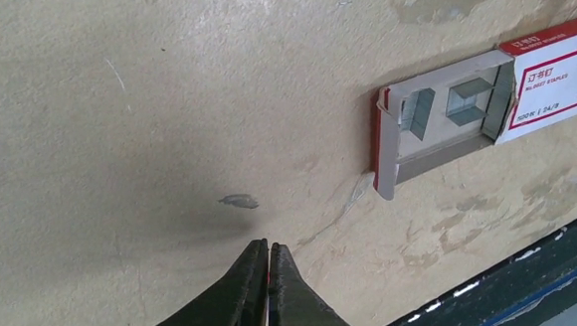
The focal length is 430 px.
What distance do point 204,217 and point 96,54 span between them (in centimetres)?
6.4

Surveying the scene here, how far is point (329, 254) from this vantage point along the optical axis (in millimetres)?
186

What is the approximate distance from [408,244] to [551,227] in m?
0.116

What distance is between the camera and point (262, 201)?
6.00 inches

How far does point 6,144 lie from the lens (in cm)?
10.8

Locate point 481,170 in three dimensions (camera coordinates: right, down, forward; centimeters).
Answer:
(8.9, 0.4, 19.4)

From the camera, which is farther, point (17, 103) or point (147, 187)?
point (147, 187)

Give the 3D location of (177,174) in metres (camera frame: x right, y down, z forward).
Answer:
(-0.034, 0.004, 0.132)

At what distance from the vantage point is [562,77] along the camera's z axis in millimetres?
159

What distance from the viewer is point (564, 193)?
0.239 meters

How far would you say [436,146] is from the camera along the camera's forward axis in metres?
0.171

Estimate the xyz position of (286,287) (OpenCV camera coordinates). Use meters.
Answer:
(-0.001, 0.029, 0.098)

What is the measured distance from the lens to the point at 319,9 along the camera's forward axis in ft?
0.394

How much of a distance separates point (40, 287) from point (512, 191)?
0.693ft

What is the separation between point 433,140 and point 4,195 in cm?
14.5

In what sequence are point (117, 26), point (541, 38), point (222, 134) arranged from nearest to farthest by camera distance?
1. point (117, 26)
2. point (222, 134)
3. point (541, 38)

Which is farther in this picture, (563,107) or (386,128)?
(563,107)

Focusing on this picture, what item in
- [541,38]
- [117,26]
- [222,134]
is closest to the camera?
[117,26]

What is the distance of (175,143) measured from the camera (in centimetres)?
12.6

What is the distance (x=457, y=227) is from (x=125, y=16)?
0.590ft

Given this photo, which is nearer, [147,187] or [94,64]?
[94,64]

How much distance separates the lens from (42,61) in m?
0.101

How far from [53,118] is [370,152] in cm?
10.4
